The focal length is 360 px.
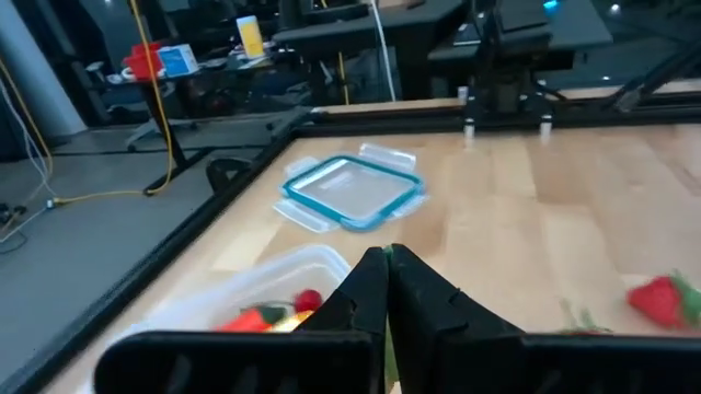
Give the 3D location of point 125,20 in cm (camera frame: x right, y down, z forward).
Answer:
(-222.1, -175.6, 341.0)

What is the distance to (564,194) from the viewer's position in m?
0.384

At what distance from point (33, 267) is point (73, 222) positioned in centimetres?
44.7

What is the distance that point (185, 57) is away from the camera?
190.3 centimetres

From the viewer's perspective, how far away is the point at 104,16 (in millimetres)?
3437

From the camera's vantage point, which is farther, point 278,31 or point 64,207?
point 64,207

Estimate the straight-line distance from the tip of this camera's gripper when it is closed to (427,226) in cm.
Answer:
27.5

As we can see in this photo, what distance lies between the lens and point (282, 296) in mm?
286

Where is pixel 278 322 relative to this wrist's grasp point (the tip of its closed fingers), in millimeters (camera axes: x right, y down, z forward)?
(-66, 71, 152)

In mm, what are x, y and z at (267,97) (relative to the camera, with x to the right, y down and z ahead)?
(-811, -970, 3340)

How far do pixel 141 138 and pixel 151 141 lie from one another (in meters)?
0.186

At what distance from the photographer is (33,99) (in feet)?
12.398

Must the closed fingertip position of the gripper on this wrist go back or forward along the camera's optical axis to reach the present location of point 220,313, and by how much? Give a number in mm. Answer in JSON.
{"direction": "forward", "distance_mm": 164}

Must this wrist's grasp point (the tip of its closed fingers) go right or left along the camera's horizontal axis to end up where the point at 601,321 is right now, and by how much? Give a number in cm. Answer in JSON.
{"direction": "right", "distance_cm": 16.7}

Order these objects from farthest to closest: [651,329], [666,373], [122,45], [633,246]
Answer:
[122,45] > [633,246] > [651,329] > [666,373]

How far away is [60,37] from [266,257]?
4765 millimetres

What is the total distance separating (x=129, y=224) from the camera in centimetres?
216.5

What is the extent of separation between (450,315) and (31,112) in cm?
519.8

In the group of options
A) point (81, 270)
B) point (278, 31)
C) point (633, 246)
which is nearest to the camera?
point (633, 246)

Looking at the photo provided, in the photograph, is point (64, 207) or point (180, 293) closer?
point (180, 293)

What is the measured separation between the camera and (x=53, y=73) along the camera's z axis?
3.863 m

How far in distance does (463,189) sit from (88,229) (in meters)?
2.556

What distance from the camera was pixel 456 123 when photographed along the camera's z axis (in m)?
0.565

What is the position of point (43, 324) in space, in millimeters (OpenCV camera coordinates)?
(-1374, 548, 1553)

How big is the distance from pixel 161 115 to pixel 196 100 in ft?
5.363

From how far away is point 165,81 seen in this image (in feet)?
6.676
